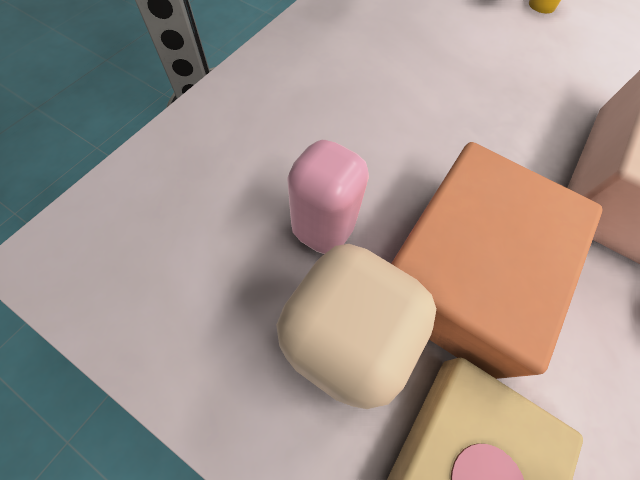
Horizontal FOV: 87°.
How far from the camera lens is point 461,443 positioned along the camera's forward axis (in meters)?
0.379

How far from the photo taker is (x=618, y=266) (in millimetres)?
545

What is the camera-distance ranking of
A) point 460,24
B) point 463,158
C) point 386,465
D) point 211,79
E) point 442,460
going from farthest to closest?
1. point 460,24
2. point 211,79
3. point 463,158
4. point 386,465
5. point 442,460

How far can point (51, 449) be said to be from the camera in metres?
1.123

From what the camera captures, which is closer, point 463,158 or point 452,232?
point 452,232

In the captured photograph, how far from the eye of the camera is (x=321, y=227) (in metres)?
0.435

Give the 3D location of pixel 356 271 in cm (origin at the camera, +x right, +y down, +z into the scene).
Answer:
(3.5, 3.0, 32.4)

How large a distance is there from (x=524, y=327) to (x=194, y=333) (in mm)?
420

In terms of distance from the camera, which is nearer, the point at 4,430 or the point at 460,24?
the point at 460,24

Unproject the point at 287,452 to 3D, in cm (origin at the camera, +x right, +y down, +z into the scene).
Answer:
(-4.1, 26.5, 42.0)

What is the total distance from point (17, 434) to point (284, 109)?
1.402 meters

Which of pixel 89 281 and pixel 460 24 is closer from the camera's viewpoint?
pixel 89 281

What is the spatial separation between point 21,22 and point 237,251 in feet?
8.532

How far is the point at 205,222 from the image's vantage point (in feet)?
1.811

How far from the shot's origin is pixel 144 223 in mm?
547

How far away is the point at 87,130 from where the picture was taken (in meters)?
1.697

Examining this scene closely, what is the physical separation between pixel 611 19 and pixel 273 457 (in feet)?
3.920

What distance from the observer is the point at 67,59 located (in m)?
1.906

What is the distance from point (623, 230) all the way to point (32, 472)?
5.570ft

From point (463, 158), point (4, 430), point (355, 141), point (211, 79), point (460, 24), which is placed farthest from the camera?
point (4, 430)

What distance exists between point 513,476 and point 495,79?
2.356ft

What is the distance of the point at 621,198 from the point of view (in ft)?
1.563

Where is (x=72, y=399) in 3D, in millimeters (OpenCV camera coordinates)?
(-873, 562, 1188)
